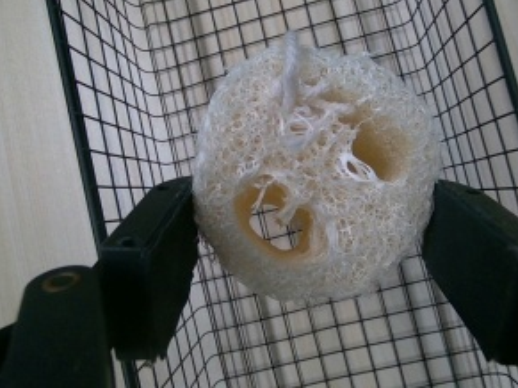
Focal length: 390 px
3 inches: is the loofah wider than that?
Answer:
no
